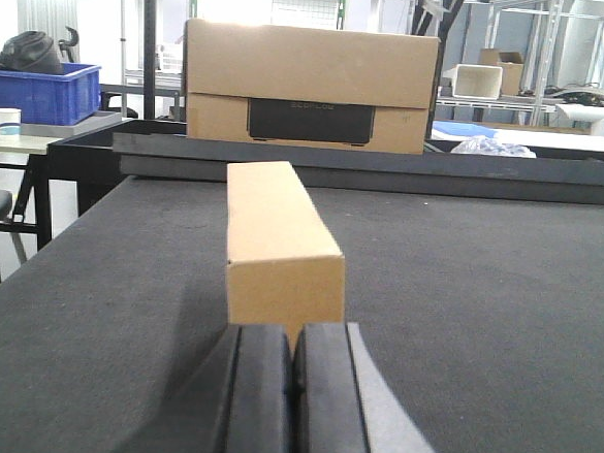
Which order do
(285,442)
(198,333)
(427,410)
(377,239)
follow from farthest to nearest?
1. (377,239)
2. (198,333)
3. (427,410)
4. (285,442)

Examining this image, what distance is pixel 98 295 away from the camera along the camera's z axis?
1.664 feet

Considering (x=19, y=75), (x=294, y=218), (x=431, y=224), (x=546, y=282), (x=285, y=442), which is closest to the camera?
(x=285, y=442)

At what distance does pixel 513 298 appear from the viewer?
1.903 ft

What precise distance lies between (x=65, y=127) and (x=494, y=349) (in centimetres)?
143.9

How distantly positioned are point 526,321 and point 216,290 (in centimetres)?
31.7

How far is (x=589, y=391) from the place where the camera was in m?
0.420

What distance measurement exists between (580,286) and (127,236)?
0.569m

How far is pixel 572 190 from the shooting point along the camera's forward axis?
102.2cm

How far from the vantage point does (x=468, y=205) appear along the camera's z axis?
0.944m

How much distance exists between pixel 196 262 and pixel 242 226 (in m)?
0.347

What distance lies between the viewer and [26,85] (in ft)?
4.926

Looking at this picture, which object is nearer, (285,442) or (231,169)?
(285,442)

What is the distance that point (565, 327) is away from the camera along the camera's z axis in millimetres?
526

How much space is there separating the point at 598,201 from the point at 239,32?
76.4 cm

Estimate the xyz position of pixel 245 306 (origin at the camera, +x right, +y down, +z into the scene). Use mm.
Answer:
(-26, 37, 233)

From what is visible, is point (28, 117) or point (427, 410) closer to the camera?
point (427, 410)

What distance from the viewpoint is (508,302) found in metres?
0.569

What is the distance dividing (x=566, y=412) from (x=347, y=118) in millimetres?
695

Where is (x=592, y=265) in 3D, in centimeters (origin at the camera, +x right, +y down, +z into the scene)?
(38.8, 5.2, 70.6)

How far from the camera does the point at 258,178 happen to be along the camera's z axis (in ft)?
1.213

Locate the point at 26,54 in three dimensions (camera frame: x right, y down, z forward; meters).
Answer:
(-0.852, -0.534, 1.548)
